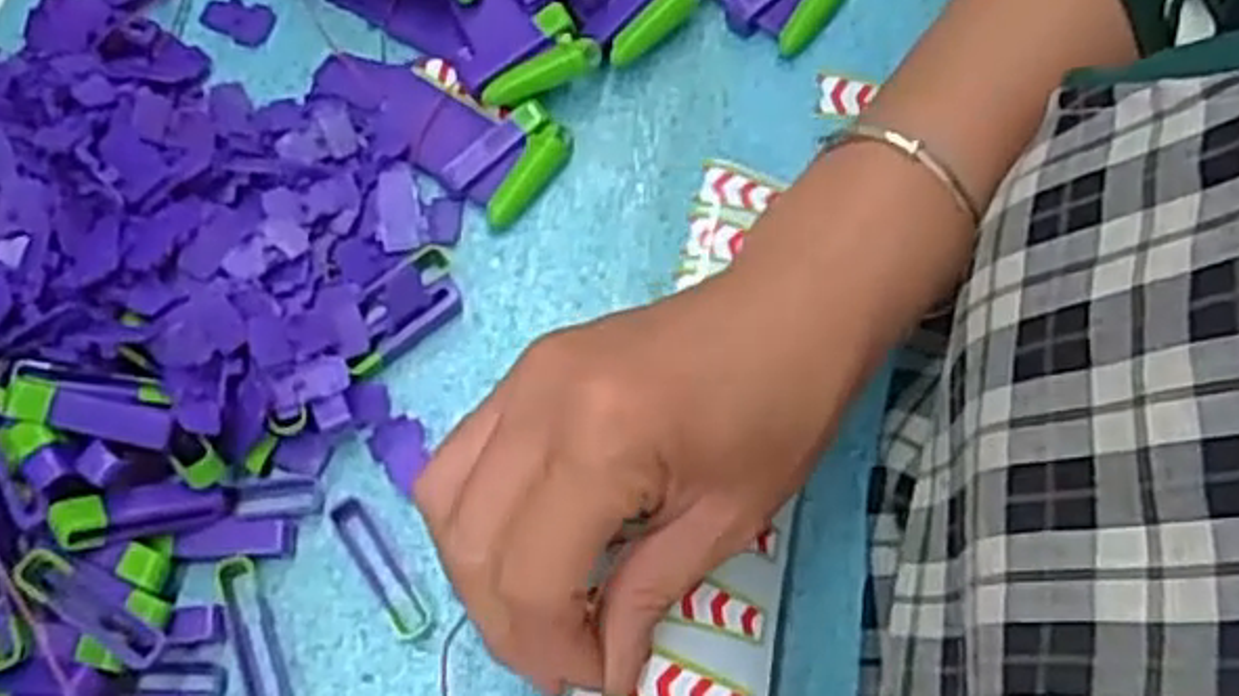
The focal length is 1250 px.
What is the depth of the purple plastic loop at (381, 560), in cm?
37.8
